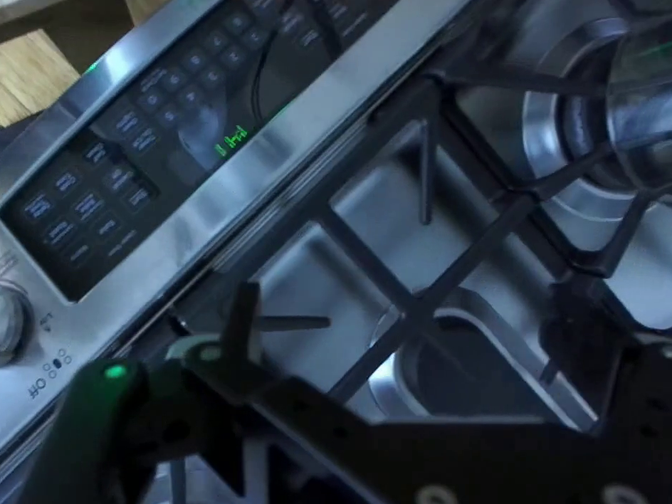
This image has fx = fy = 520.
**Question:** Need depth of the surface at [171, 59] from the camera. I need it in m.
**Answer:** 0.330

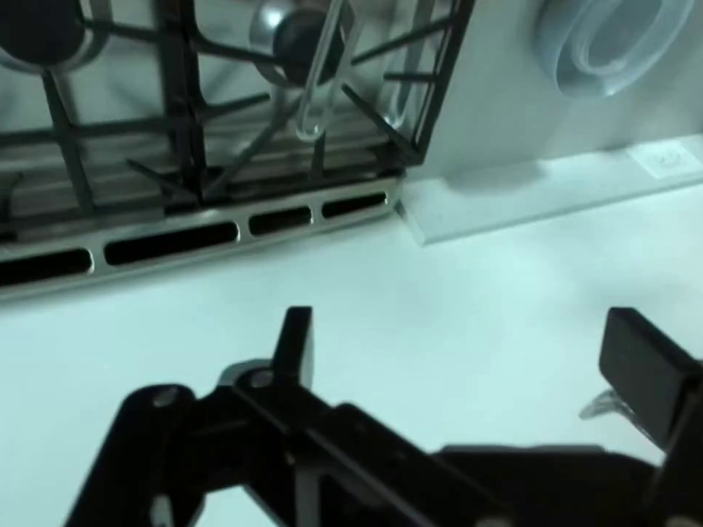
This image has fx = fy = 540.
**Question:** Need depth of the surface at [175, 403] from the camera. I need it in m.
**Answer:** 0.107

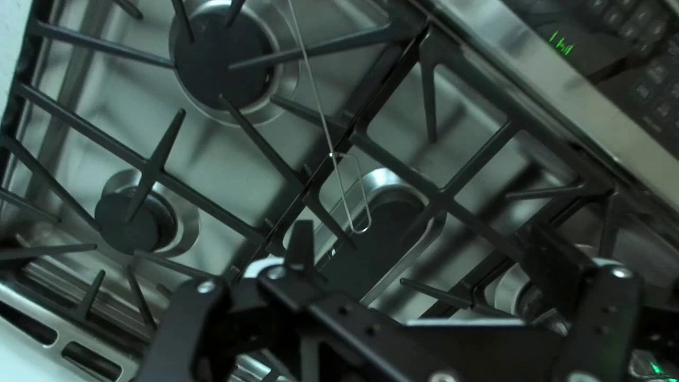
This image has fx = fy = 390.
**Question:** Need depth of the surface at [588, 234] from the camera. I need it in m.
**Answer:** 0.399

